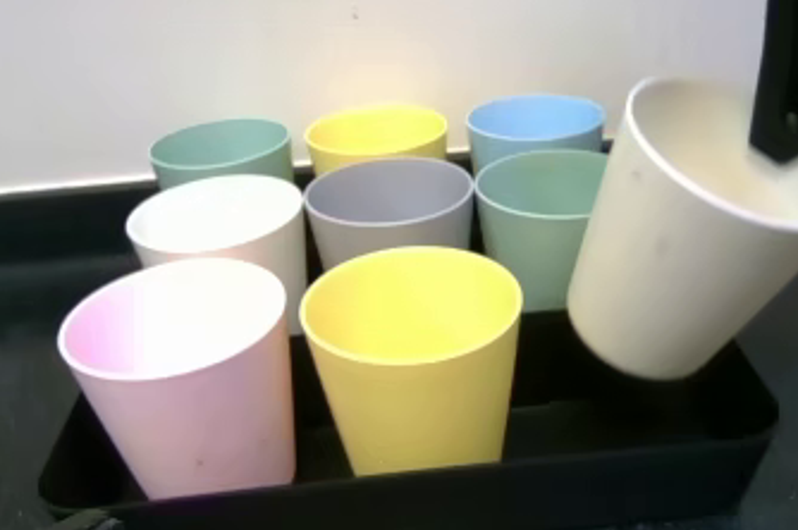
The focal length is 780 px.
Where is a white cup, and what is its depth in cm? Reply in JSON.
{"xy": [715, 218], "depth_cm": 21.5}
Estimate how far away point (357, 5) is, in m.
0.435
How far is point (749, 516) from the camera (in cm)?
29.1
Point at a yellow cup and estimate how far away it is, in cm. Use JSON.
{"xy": [412, 309], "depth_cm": 29.5}
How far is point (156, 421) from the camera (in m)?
0.243
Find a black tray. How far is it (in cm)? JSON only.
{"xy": [667, 469], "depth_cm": 27.1}
